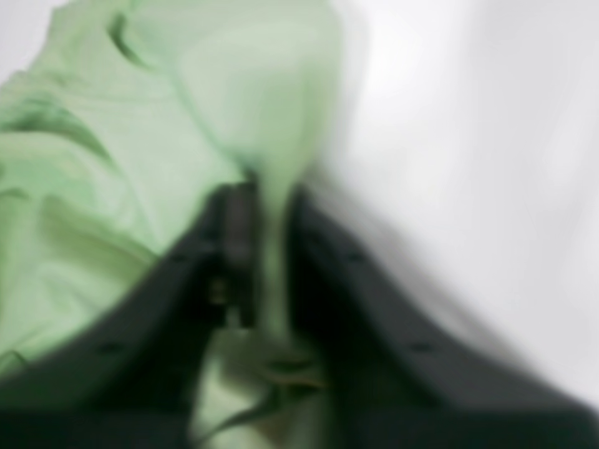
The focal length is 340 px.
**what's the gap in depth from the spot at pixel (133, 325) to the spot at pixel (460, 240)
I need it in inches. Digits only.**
1.5

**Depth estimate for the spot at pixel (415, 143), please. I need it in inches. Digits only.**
4.2

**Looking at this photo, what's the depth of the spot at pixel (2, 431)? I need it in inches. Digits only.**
1.4

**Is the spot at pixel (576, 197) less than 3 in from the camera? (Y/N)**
N

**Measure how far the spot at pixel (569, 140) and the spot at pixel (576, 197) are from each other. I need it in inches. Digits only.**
0.6

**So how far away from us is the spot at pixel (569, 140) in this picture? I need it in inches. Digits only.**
3.6

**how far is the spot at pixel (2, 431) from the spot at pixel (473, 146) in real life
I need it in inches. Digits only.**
4.5

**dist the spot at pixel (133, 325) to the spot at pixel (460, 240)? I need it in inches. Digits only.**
3.4

